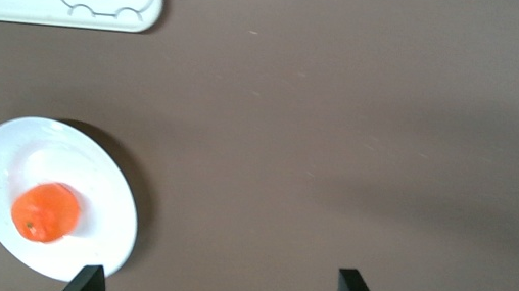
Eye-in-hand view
Suppose the orange seen at 47,210 and a cup placed at the exact middle of the image trade positions. Which way does the orange seen at 47,210 travel, right or left?
=> Right
Would you disagree or agree with calling it a mistake to say the orange seen at 47,210 is right of the gripper from the camera's view?
=> Agree
